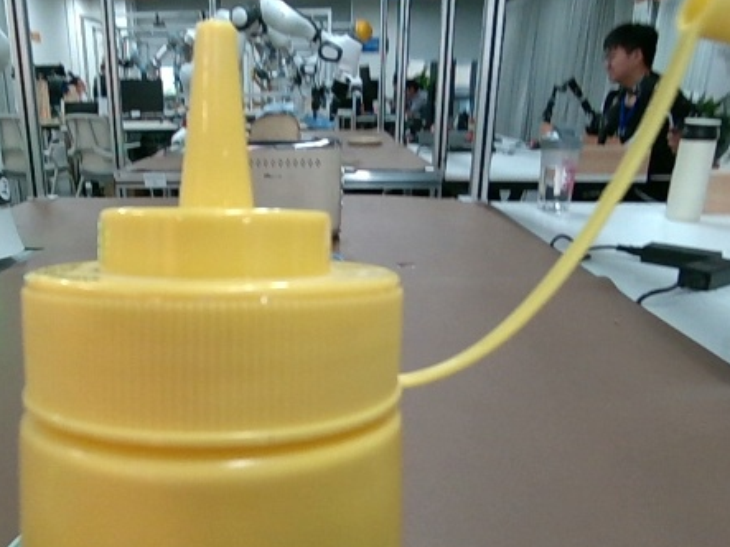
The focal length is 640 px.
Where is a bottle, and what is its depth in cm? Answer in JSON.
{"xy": [211, 429], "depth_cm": 8.0}
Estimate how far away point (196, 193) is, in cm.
9.9
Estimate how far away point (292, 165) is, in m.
1.14
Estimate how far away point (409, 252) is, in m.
1.10
